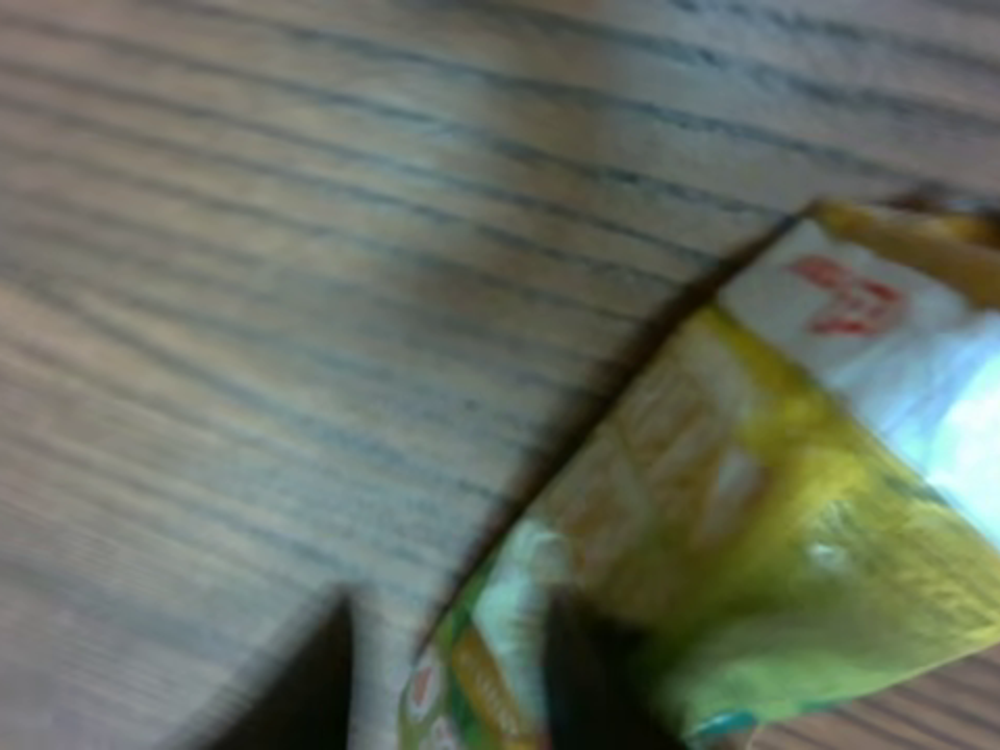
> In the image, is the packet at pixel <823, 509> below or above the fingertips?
Above
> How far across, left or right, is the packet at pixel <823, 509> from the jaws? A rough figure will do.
Right: 5 centimetres
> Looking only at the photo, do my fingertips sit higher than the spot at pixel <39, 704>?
Yes
